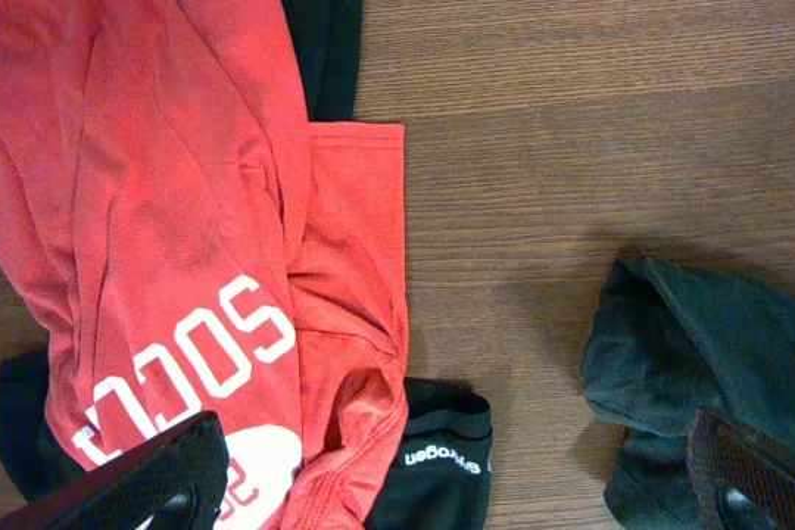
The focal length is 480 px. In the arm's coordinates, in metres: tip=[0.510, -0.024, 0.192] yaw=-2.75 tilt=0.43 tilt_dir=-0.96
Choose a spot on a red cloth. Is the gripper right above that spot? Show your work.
Red cloth: at (196, 215)
Spot straight below the gripper: (491, 311)
Gap right in the image: about -0.167 m
Gap up in the image: about 0.056 m
Image right, in the arm's axes = (cos(yaw), sin(yaw)) = (cos(-2.75), sin(-2.75)) = (-0.924, -0.382)
Image up, in the arm's axes = (-sin(yaw), cos(yaw)) = (0.382, -0.924)
Move = gap right * image right + gap up * image up = -0.167 * (-0.924, -0.382) + 0.056 * (0.382, -0.924) = (0.176, 0.012) m
Target = tip + move = (0.510, -0.024) + (0.176, 0.012) = (0.686, -0.012) m
Distance to move = sqrt(0.176^2 + 0.012^2) = 0.176 m
Lined up (within 0.02 m)? 0.176 >= 0.02, so no
